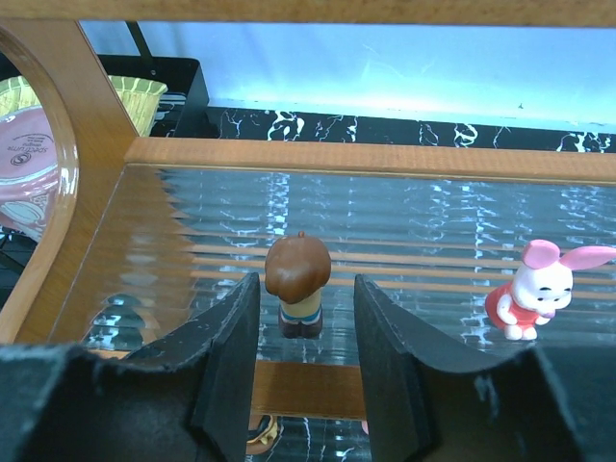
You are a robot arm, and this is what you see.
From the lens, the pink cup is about 24cm away.
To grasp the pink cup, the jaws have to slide left.
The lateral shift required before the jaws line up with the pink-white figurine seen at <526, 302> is 8cm right.
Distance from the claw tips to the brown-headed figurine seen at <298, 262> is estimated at 3cm.
